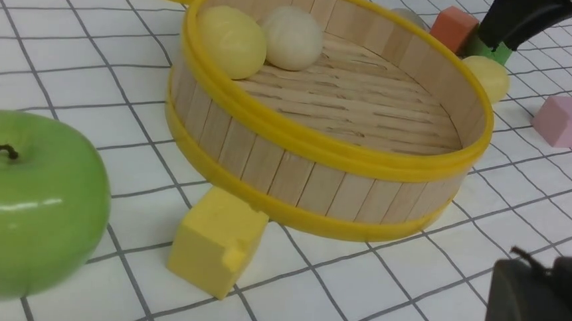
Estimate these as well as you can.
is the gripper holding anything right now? no, nothing that can be seen
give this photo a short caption yellow-rimmed basket and colorful blocks on white tiles
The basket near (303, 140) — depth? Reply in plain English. The camera is separated from the basket near (303, 140) by 31.6 cm.
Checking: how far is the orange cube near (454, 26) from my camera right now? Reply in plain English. Relative to the camera, the orange cube near (454, 26) sits at a depth of 61.0 cm.
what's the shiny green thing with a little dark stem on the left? it looks like a green apple, probably a fake one.
